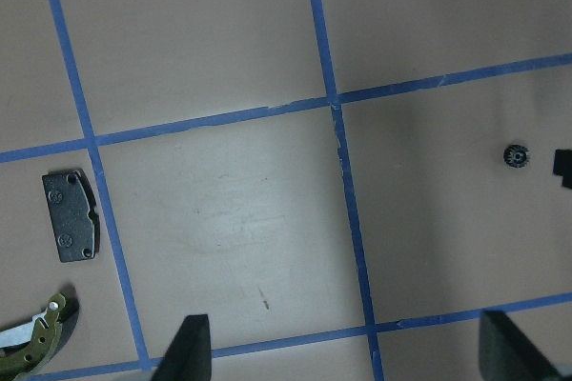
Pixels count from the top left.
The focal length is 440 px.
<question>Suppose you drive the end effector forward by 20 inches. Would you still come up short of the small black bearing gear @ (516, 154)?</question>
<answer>Nope</answer>
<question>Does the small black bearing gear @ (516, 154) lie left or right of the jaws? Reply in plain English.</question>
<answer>In this image, the small black bearing gear @ (516, 154) sits on the gripper's right.</answer>
